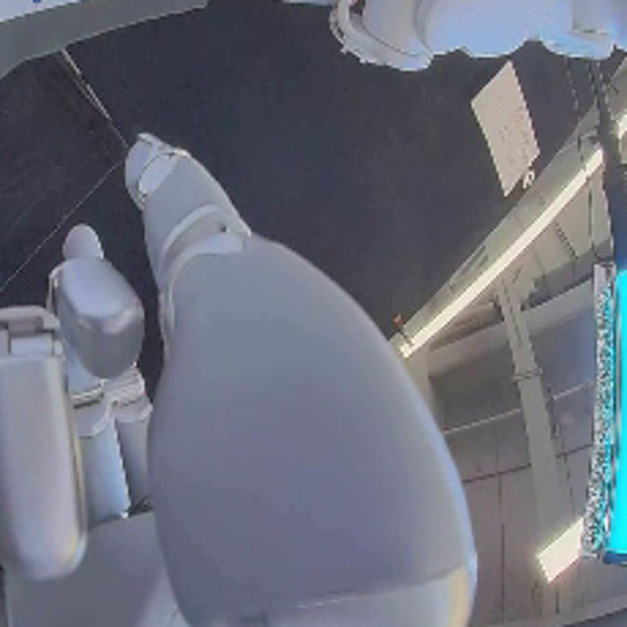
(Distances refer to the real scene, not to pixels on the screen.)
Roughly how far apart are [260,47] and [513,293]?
296.7 cm

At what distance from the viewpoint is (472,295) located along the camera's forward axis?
2635 millimetres

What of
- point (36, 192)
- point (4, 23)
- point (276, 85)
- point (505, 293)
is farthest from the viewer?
point (505, 293)

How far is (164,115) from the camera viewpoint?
0.98 metres

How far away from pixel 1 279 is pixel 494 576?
11.800ft

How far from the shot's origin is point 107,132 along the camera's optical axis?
36.76 inches

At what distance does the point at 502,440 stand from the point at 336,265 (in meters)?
2.53

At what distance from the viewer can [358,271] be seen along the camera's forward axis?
1282 millimetres

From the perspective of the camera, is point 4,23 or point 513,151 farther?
point 513,151

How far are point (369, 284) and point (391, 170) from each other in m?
0.32

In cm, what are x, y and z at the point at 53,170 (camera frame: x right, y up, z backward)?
(-65.7, 30.4, -75.9)

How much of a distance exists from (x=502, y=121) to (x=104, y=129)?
1350 mm

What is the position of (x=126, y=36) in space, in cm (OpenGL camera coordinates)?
(-50.8, 66.4, -86.4)

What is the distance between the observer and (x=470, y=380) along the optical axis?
3.28m

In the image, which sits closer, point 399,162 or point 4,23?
point 4,23

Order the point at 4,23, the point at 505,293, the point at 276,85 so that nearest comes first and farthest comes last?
the point at 4,23
the point at 276,85
the point at 505,293

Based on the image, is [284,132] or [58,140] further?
[284,132]

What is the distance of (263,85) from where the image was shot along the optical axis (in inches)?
40.13

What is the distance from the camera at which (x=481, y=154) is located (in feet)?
4.07

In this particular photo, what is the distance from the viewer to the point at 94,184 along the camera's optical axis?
872mm

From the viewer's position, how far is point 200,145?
1.03 m

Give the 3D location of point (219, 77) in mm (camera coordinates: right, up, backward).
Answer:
(-251, 561, -982)

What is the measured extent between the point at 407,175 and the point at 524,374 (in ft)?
6.62
